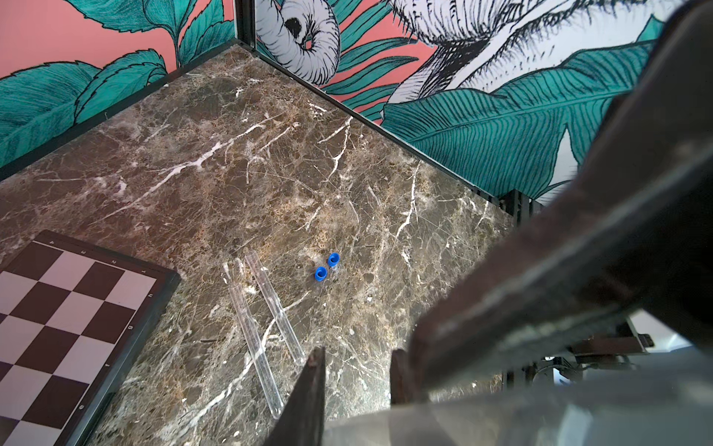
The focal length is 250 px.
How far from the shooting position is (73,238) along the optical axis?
27.7 cm

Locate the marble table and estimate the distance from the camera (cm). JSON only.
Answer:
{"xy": [269, 154], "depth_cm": 44.3}

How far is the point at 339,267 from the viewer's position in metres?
0.386

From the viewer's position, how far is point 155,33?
1.424 feet

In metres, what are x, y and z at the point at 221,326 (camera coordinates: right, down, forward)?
(-0.158, 0.126, 0.305)

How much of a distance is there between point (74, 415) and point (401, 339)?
1.139 feet

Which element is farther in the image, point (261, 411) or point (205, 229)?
point (205, 229)

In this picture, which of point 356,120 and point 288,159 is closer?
point 288,159

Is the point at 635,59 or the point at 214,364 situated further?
the point at 635,59

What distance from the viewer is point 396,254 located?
0.425 meters

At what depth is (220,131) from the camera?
1.423 ft

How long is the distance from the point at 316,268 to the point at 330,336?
0.298ft

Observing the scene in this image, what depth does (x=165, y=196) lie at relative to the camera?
0.357m

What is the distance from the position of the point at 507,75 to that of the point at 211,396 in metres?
0.636

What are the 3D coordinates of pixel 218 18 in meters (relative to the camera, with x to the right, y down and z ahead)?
(-0.282, -0.395, 0.534)

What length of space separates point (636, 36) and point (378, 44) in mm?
393

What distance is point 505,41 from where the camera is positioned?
1.384 ft

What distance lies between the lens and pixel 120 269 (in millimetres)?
277
